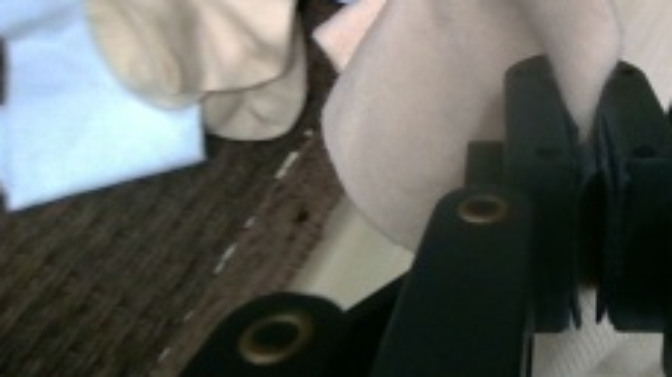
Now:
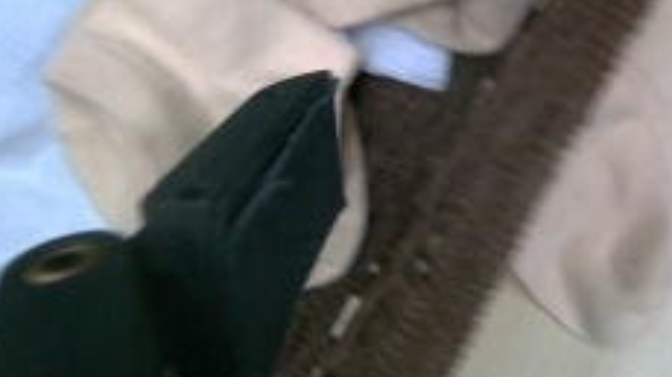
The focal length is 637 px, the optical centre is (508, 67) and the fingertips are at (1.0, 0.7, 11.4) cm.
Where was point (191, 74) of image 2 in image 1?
out of view
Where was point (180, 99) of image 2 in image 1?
out of view
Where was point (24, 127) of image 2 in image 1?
[58, 9]
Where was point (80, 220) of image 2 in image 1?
[96, 80]
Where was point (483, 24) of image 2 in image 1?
out of view
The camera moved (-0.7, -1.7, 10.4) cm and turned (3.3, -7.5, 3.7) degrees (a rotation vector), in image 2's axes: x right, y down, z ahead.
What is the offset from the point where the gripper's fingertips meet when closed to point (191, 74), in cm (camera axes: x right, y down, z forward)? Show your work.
In image 1: out of view, so can't triangulate
Depth ≈ 20.5 cm
Right of the camera = (x − centre x) × depth ÷ focal length = (191 − 508) × 20.5 ÷ 637 = -10.2 cm
Down from the camera = (y − centre y) × depth ÷ focal length = (74 − 67) × 20.5 ÷ 637 = 0.2 cm
From the fingertips = (right, down, depth) − fingertips = (-10.2, 0.2, 20.5) − (1.0, 0.7, 11.4) = (-11.2, -0.5, 9.1) cm
Between the fingers? no
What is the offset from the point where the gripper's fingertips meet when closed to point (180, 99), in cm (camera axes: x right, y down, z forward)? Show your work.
In image 1: out of view, so can't triangulate
Depth ≈ 20.4 cm
Right of the camera = (x − centre x) × depth ÷ focal length = (180 − 508) × 20.4 ÷ 637 = -10.5 cm
Down from the camera = (y − centre y) × depth ÷ focal length = (99 − 67) × 20.4 ÷ 637 = 1.0 cm
From the fingertips = (right, down, depth) − fingertips = (-10.5, 1.0, 20.4) − (1.0, 0.7, 11.4) = (-11.5, 0.3, 9.0) cm
Between the fingers? no
